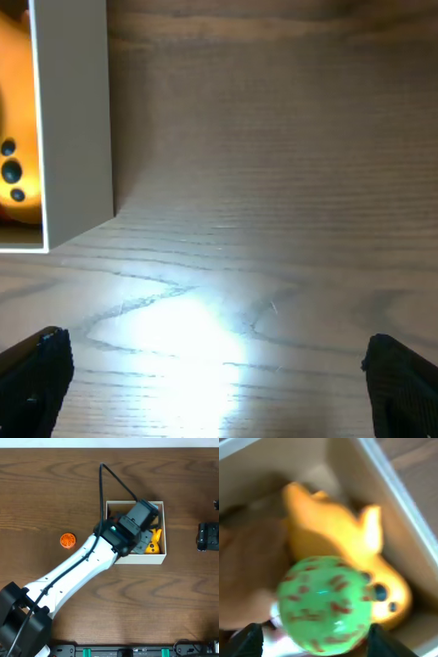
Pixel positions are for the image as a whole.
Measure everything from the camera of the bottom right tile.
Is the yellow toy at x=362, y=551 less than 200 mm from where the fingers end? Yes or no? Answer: yes
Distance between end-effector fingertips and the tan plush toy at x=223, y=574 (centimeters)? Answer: 9.1 cm
